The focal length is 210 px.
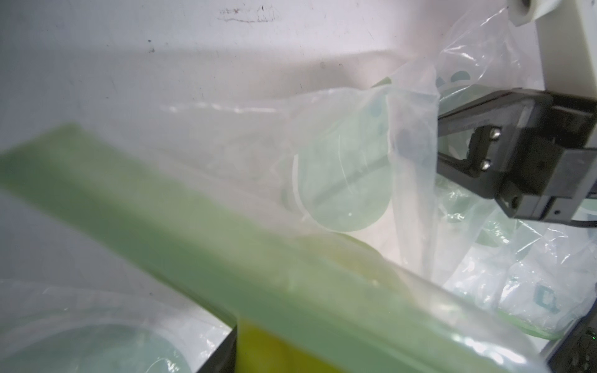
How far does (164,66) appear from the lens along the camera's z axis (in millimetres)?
122

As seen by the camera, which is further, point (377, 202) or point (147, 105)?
point (377, 202)

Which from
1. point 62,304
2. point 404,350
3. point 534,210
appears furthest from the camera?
point 404,350

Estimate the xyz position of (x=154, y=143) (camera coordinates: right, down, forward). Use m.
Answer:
(-0.090, -0.027, 0.120)

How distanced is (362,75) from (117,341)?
0.753ft

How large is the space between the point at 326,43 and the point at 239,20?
0.064 metres

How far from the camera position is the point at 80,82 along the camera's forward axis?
108mm

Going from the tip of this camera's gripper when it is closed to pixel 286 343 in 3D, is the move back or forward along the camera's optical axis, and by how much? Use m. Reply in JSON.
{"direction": "back", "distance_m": 0.022}

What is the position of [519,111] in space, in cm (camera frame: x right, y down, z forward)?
(13.4, -5.0, 13.4)

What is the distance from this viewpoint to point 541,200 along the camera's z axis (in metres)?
0.131

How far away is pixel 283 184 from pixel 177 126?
0.239ft

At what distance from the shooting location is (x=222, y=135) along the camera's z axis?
0.440 ft

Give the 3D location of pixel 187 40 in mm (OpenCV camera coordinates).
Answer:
(-74, -87, 127)

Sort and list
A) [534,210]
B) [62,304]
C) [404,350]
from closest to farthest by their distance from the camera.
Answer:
[62,304]
[534,210]
[404,350]

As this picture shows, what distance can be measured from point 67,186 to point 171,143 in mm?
53

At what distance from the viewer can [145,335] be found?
116mm

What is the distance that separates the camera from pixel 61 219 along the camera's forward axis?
0.357ft

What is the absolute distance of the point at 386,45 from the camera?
0.602 feet

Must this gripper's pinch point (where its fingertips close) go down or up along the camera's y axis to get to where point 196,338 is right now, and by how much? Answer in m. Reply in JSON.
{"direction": "down", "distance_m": 0.031}

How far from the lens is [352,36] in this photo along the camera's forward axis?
0.171 metres

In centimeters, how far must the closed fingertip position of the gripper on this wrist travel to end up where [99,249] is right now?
11.4

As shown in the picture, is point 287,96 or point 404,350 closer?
point 287,96

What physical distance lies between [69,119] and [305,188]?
0.433ft

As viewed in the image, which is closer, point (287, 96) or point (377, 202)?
point (287, 96)

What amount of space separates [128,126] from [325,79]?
130mm

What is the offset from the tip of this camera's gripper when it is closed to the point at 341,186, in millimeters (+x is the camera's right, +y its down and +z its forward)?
(25, -56, 67)

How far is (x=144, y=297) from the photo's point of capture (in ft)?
0.381
